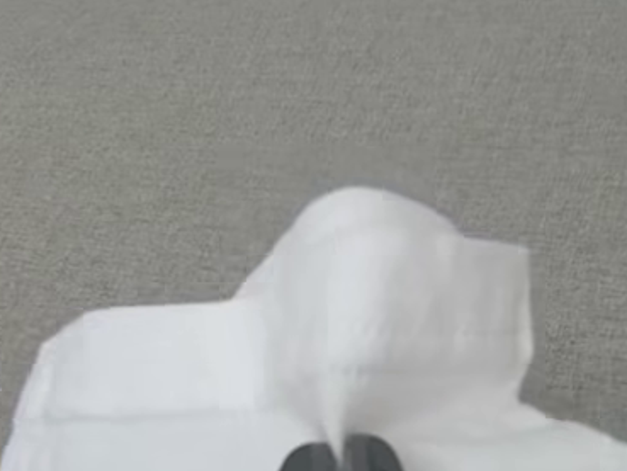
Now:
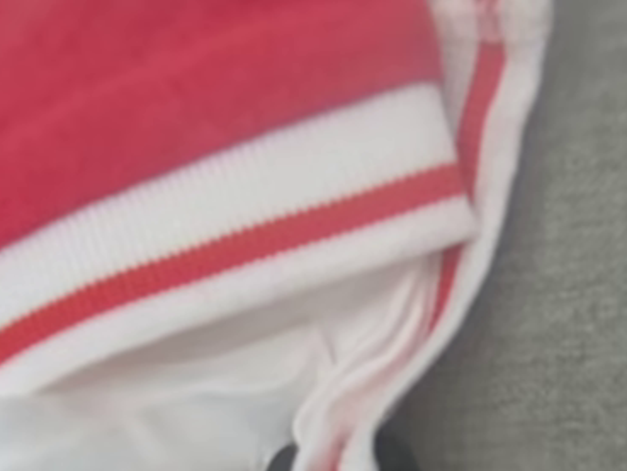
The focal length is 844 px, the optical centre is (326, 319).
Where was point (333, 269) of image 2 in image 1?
out of view
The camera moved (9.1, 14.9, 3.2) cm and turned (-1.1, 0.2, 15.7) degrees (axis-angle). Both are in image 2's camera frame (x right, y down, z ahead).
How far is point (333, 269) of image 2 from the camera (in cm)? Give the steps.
Match in image 1: out of view, so can't triangulate
Estimated depth ≈ 8.5 cm
